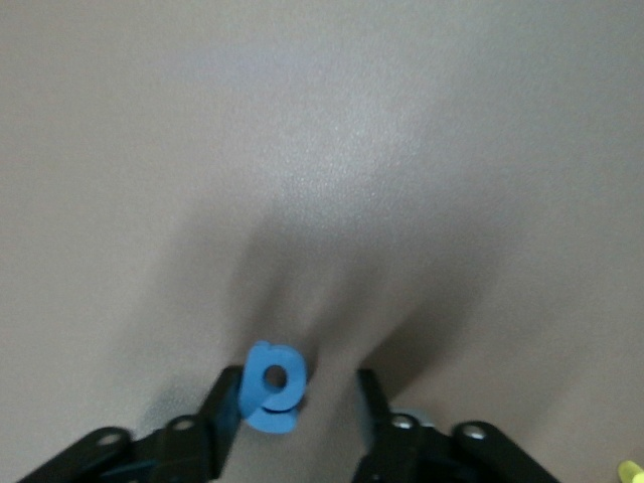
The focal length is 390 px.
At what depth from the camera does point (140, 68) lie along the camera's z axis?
141mm

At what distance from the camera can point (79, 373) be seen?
150 mm

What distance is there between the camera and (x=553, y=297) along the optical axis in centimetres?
14.7

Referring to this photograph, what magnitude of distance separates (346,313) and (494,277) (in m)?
0.058

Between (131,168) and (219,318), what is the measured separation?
0.065 m

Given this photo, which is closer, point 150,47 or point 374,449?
point 374,449

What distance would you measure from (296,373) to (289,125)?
0.091m

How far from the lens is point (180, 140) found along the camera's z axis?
0.469ft

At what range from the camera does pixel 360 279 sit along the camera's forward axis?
0.147m

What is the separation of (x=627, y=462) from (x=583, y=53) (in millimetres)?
156

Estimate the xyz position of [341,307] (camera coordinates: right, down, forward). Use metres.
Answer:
(0.007, 0.024, 0.148)

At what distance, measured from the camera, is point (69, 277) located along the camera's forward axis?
0.147 metres

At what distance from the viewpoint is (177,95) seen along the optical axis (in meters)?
0.142

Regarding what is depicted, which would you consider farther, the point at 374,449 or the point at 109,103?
the point at 109,103

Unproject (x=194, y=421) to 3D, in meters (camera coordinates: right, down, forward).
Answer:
(-0.039, 0.054, 0.116)

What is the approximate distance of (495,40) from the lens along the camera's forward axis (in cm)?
13.9
